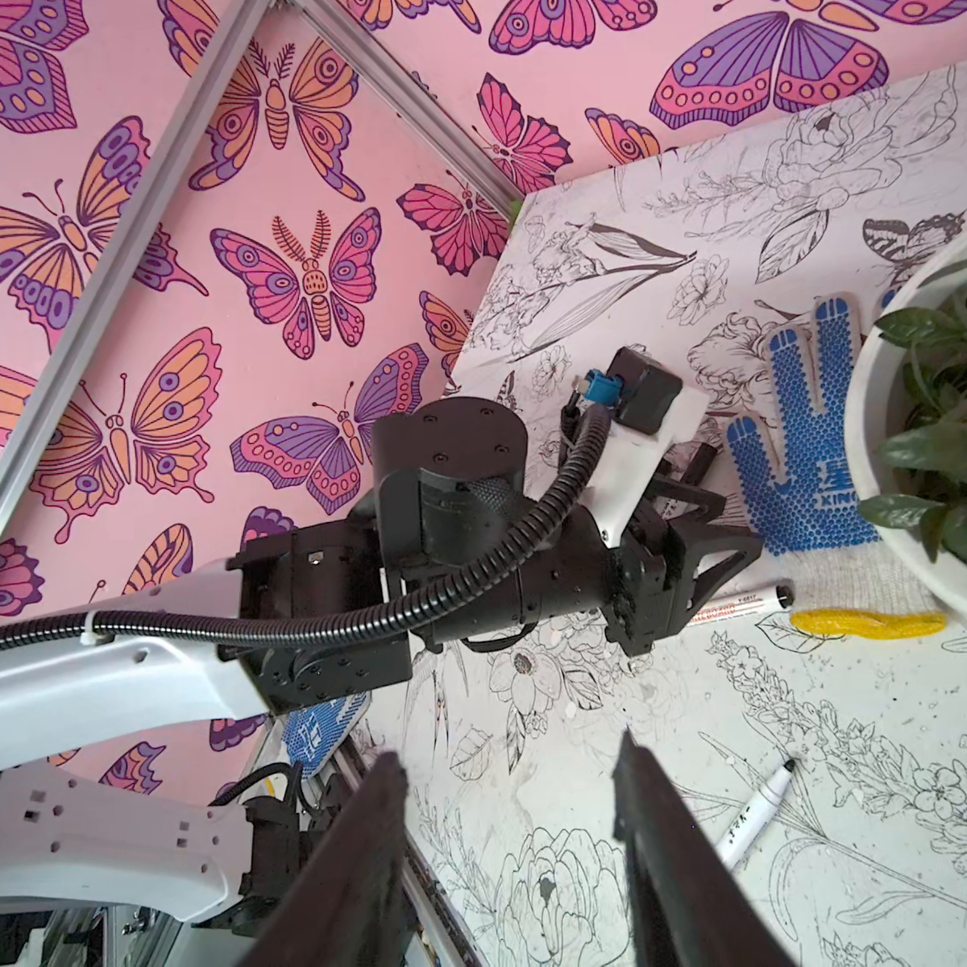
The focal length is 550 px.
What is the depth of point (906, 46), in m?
0.41
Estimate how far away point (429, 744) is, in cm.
53.6
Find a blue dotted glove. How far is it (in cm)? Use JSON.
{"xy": [805, 515], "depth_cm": 34.8}
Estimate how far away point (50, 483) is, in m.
0.59
